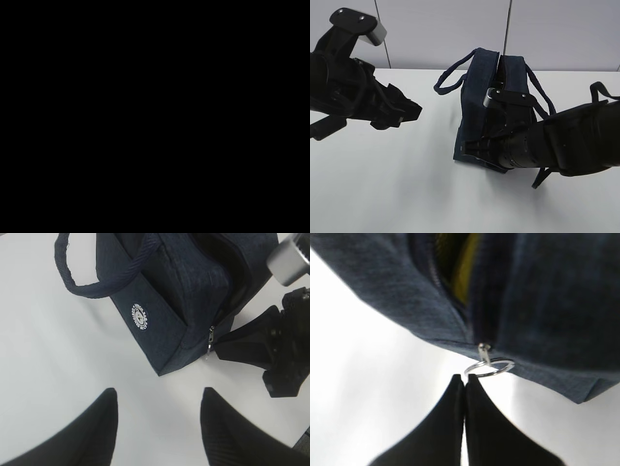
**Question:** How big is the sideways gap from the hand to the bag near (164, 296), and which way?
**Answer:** 0.004 m right

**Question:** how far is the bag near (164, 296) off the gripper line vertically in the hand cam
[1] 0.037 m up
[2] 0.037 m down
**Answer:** [1]

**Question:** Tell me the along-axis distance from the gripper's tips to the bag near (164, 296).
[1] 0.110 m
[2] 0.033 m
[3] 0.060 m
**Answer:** [1]

